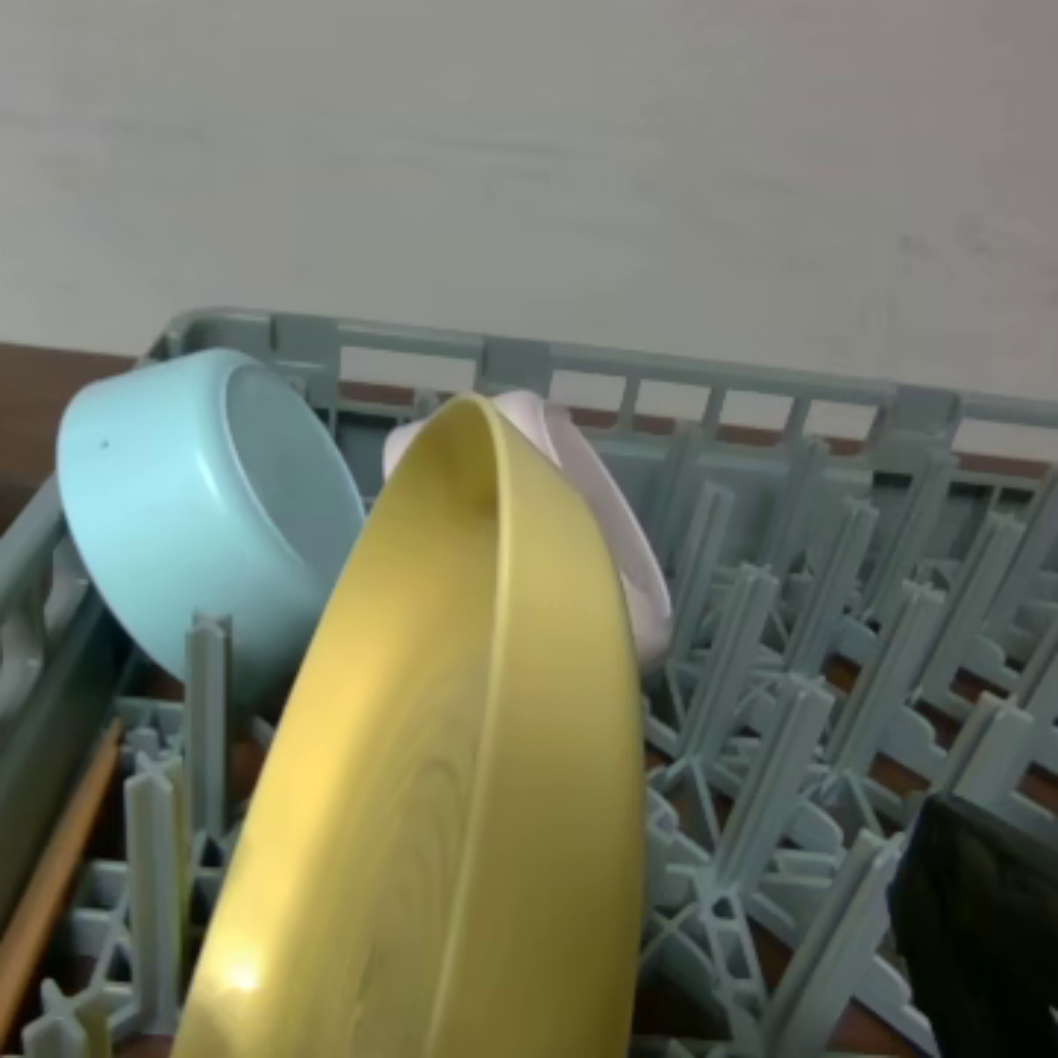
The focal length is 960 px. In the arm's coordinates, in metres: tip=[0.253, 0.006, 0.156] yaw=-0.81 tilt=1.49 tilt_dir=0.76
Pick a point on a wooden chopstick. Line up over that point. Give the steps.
Wooden chopstick: at (42, 877)
Spot straight below the gripper: (418, 874)
Error right in the picture ~ -0.093 m
Error up in the picture ~ 0.107 m
Picture right, in the arm's axes = (cos(yaw), sin(yaw)) = (cos(-0.81), sin(-0.81)) = (0.689, -0.724)
Picture up, in the arm's axes = (-sin(yaw), cos(yaw)) = (0.724, 0.689)
Move = error right * picture right + error up * picture up = -0.093 * (0.689, -0.724) + 0.107 * (0.724, 0.689) = (0.013, 0.141) m
Goal = tip + move = (0.253, 0.006) + (0.013, 0.141) = (0.266, 0.147) m
Length of the move = sqrt(0.013**2 + 0.141**2) = 0.142 m
Lined up to begin with (within 0.02 m)? 0.142 >= 0.02, so no
